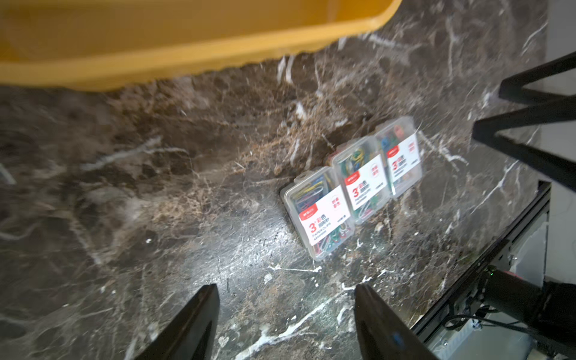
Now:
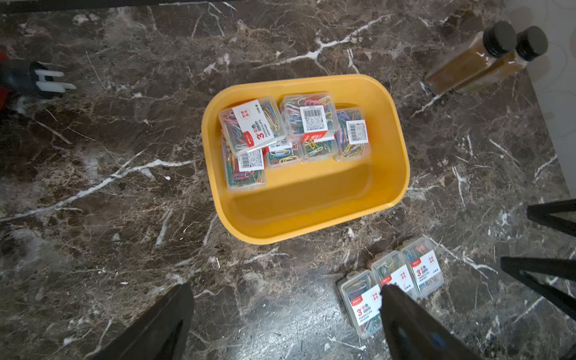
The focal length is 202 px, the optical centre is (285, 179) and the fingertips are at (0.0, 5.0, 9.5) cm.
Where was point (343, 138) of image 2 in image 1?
out of view
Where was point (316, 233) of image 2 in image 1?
[239, 109]
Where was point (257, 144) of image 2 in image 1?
out of view
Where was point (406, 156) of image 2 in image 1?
out of view
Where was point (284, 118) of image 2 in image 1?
out of view
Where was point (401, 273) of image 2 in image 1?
[373, 168]
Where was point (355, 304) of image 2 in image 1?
[306, 217]
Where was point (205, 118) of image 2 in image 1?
out of view
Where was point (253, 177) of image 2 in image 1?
out of view
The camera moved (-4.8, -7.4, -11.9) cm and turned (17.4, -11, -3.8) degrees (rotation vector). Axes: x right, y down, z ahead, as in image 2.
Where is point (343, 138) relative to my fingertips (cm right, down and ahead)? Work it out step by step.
Match in image 1: out of view, so can't triangulate
Estimated depth ≈ 28.7 cm
Right of the camera ≈ 8.3 cm
Down from the camera ≈ -5.5 cm
From the fingertips = (right, down, depth) − fingertips = (8.3, -5.5, 28.7) − (0.0, 5.0, 9.5) = (8.3, -10.5, 19.2) cm
Would closing now pinch that exact spot? no
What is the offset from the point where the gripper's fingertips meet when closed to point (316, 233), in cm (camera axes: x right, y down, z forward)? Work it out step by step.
Match in image 1: (239, 109)
Lens distortion: small, but non-square pixels can throw off triangulation
Estimated depth ≈ 29.1 cm
Right of the camera ≈ 4.5 cm
Down from the camera ≈ 7.3 cm
From the fingertips = (right, down, depth) − fingertips = (4.5, 7.3, 29.1) − (0.0, 5.0, 9.5) = (4.5, 2.3, 19.6) cm
Would closing now pinch that exact spot? no
